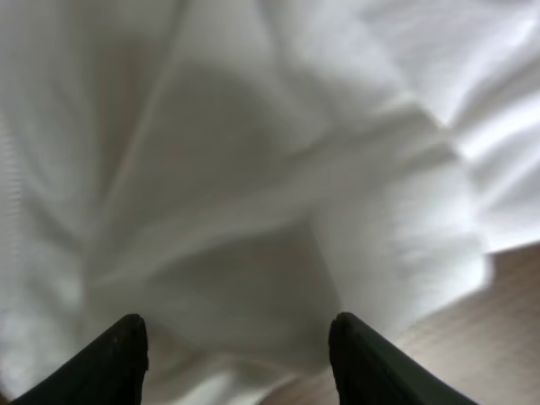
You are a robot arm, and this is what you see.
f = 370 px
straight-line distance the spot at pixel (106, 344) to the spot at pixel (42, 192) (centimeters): 9.3
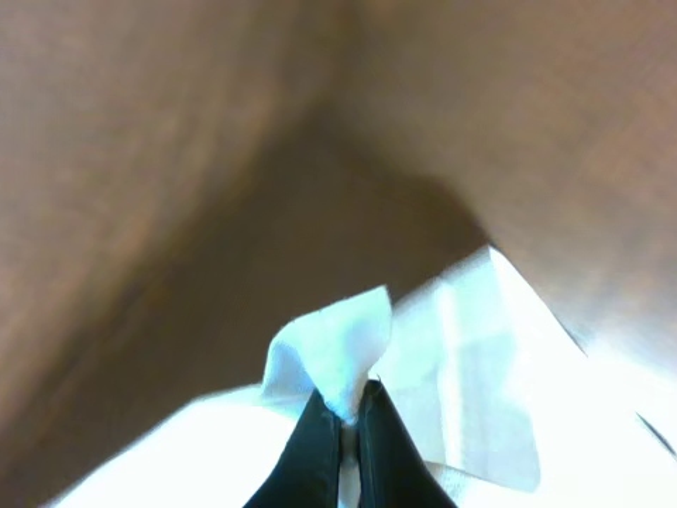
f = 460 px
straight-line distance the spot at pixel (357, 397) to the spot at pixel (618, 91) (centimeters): 17.4
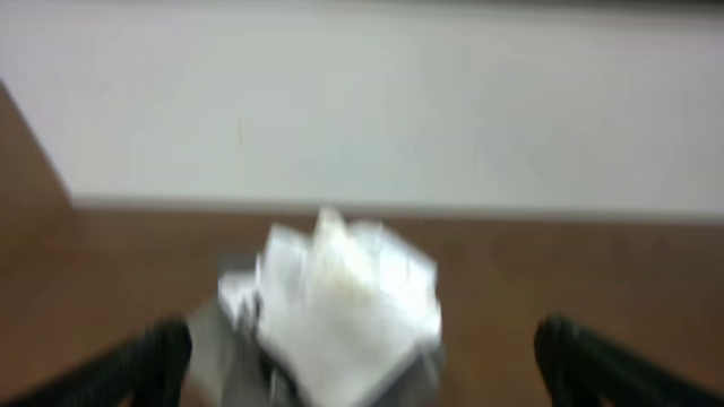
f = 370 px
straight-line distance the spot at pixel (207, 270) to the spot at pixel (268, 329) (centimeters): 25.7
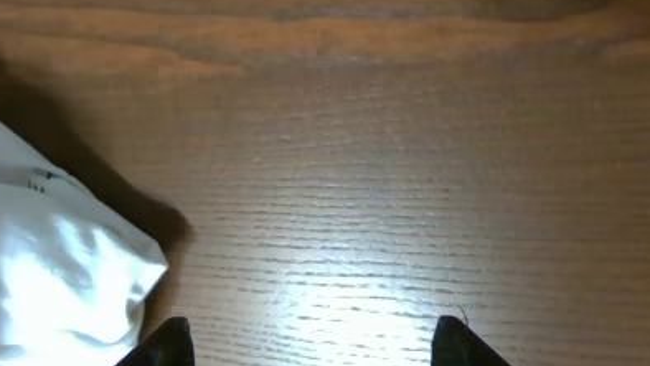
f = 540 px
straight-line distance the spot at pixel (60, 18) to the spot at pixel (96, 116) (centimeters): 4.8
